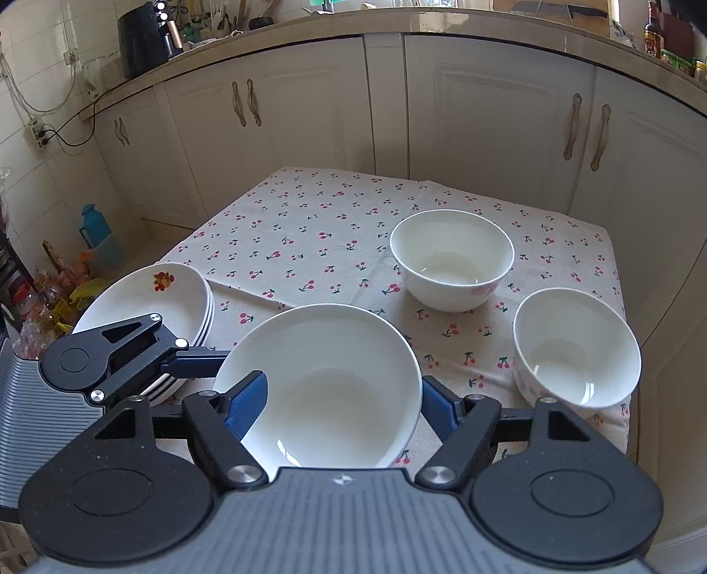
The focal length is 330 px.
**Find the distance between the white bowl at 323,384 and the camera. I need it in mm. Tell me briefly.**
That's 176 mm.

**Determine whether the cherry-print tablecloth at 309,230 or the point at 298,305 is closer to the camera. Tell me briefly.**
Looks like the point at 298,305.

**whats closer to the camera the blue bottle at 95,230 or the point at 545,443
Tell me briefly.**
It looks like the point at 545,443 is nearer.

**If I'm looking through this camera, how far away is the point at 380,123? I need it in mm. Tell me briefly.**
Around 650 mm.

**Between the point at 248,86 and the point at 283,518, which is nearer the lens? Tell me briefly.**
The point at 283,518 is nearer.

**how far away is the white bowl at 323,384 from the cherry-print tablecloth at 309,230
I need it in mm. Tell me briefly.**
Roughly 267 mm.

